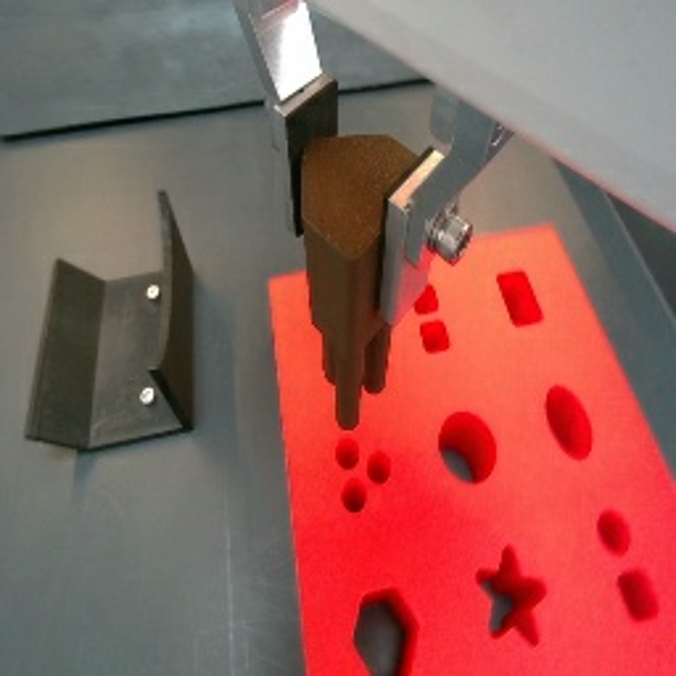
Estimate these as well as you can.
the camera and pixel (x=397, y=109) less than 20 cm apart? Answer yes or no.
No.
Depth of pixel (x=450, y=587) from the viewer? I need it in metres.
0.223 m.
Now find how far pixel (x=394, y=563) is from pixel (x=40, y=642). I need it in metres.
0.225 m.
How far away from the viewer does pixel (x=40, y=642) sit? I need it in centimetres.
25.7 cm.
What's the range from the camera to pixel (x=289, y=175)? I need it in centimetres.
14.2 cm.
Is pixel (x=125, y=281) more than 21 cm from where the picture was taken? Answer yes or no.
Yes.
